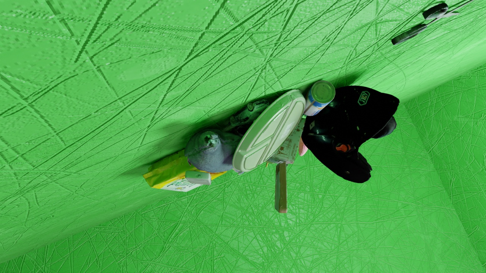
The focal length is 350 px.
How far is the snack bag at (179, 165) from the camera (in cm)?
99.5
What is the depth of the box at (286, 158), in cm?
97.6
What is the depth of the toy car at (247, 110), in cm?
72.8
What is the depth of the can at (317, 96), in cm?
81.3
